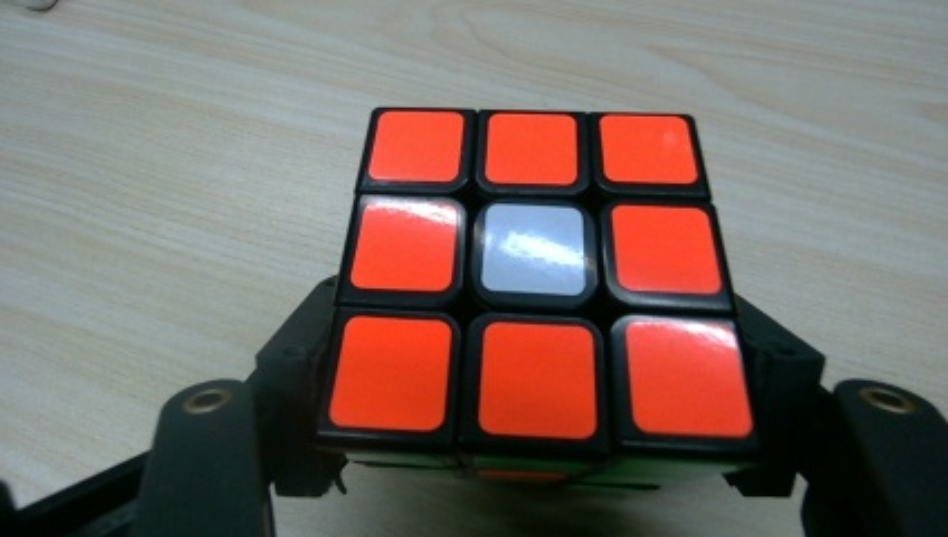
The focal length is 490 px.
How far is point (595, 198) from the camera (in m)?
0.078
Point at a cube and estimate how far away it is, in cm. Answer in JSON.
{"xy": [533, 278], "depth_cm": 6.9}
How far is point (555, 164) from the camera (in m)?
0.079
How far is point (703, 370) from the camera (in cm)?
6.2
